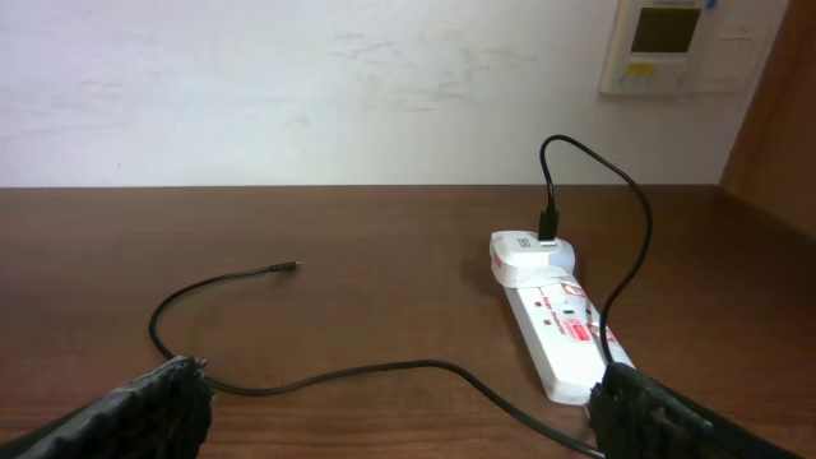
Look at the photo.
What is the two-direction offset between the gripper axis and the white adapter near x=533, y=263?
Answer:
0.110 m right; 0.105 m down
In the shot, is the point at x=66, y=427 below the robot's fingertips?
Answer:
yep
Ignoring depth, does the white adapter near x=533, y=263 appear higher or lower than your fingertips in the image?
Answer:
higher
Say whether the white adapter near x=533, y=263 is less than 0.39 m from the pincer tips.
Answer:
yep
